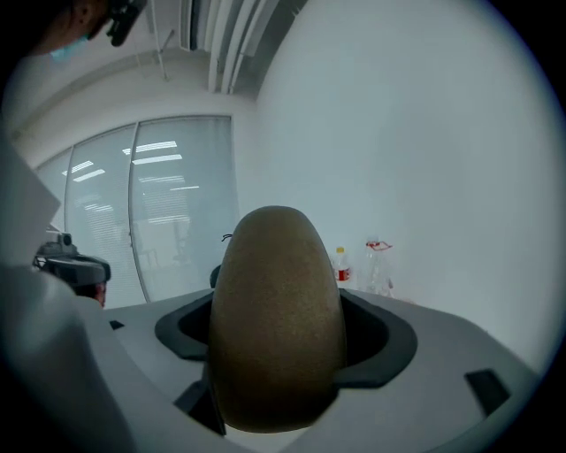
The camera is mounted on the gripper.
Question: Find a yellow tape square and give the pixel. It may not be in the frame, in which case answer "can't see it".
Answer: can't see it

